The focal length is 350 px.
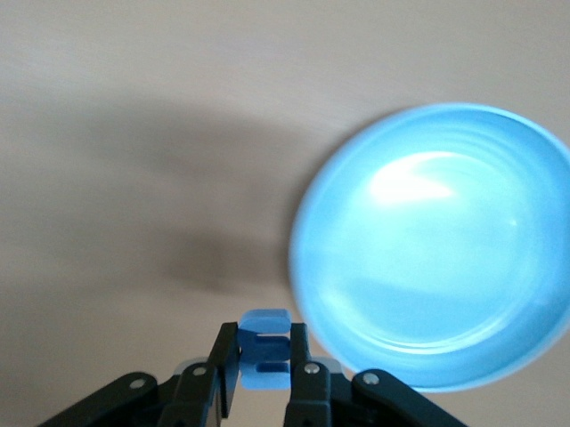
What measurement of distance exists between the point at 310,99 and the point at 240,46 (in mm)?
55

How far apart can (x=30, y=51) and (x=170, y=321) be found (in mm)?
204

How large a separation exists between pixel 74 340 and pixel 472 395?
313mm

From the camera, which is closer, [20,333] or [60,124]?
[60,124]

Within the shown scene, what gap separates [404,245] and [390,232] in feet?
0.04

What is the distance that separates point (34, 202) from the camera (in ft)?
0.78

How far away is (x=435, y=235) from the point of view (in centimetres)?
23.8

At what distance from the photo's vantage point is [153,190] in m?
0.24

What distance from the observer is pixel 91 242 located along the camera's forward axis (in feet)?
0.80

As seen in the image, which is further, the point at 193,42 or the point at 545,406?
the point at 545,406

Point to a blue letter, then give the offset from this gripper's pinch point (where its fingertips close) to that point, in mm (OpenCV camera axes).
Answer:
[264, 349], offset (1, -4, -22)

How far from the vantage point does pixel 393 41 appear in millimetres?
217

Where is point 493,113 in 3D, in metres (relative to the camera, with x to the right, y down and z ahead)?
(0.122, -0.060, 0.201)

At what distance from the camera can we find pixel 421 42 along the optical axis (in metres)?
0.22

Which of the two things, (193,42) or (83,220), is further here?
(83,220)

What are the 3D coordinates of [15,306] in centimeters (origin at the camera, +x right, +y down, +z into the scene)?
(-20.2, 6.8, 25.5)

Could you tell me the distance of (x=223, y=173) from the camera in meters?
0.23

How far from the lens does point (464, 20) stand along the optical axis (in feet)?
0.70
